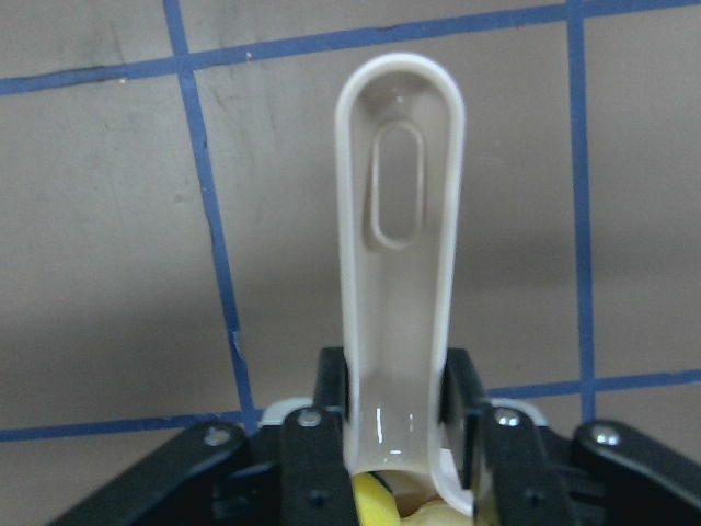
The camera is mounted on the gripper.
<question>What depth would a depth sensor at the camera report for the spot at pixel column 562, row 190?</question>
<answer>31.6 cm</answer>
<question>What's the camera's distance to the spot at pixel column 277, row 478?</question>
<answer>10.3 cm</answer>
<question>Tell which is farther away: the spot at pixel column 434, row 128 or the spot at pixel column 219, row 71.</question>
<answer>the spot at pixel column 219, row 71</answer>
